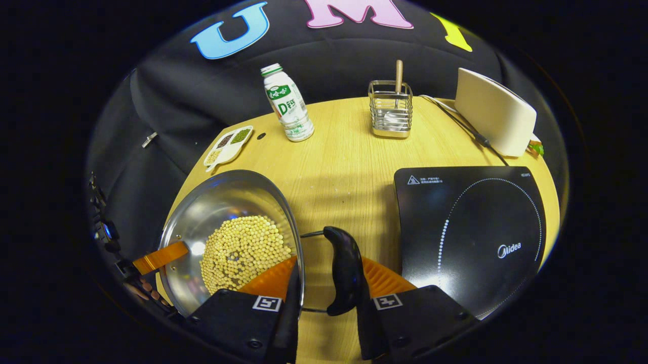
### The bottle located at <287, 103> vs the surface at <242, 239>, which is nearer the lens? Reply in plain English.
The surface at <242, 239>, it seems.

### For this image, determine the depth of the pot located at <230, 237>. In metres, please. Reply in plain English.
Roughly 0.216 meters from the viewpoint.

### The surface at <308, 177>: less than 0.2 meters from camera? True or false?
false

### distance from camera to the surface at <314, 152>? In metres, please. Reply in plain English.
Around 0.315 meters.

